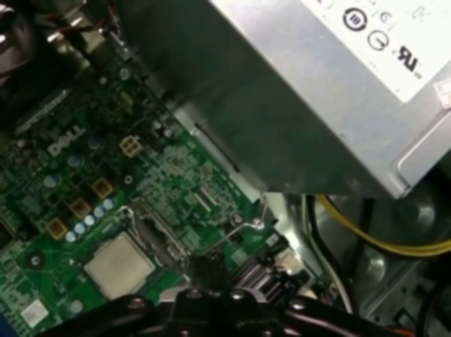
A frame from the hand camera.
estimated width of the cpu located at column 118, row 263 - 33 millimeters
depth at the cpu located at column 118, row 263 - 210 millimeters
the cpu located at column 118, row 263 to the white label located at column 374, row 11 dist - 187 millimeters
